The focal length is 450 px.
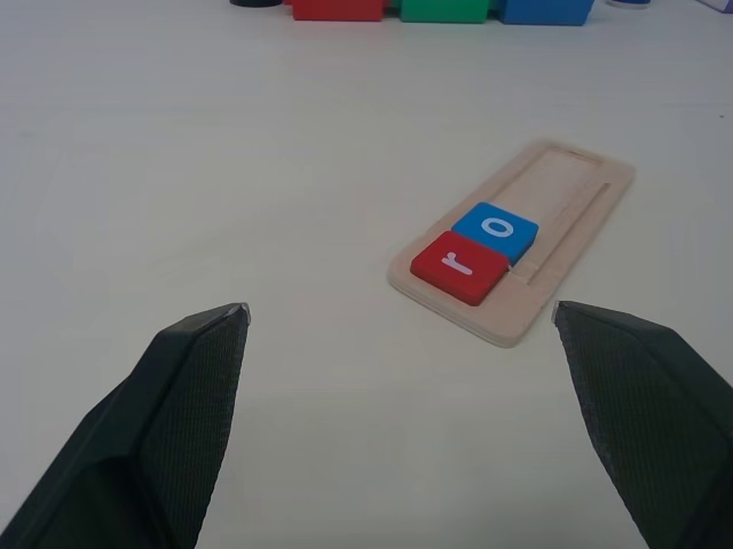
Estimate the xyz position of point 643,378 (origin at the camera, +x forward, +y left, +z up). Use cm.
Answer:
(7.3, -4.6, -1.7)

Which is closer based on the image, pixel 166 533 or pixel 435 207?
pixel 166 533

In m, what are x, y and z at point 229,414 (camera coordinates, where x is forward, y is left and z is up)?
(0.091, 0.028, -0.028)

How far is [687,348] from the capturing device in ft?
0.236

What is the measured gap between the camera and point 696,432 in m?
0.062

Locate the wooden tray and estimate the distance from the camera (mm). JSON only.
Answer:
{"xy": [560, 206], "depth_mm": 252}

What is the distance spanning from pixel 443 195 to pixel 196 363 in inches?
8.06

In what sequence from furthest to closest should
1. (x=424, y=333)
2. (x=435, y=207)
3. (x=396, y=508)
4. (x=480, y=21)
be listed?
1. (x=480, y=21)
2. (x=435, y=207)
3. (x=424, y=333)
4. (x=396, y=508)

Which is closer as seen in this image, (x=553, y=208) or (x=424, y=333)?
(x=424, y=333)

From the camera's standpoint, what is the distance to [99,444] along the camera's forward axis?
0.059 m

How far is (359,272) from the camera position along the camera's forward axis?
210mm

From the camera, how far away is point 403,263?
211 millimetres

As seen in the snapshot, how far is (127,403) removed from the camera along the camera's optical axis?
0.206 feet

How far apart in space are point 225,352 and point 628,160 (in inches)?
11.84

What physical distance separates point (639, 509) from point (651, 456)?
0.011 metres

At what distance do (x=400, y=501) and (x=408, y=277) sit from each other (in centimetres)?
9.9

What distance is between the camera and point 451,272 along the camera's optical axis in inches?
7.81

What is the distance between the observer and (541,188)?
0.266 meters
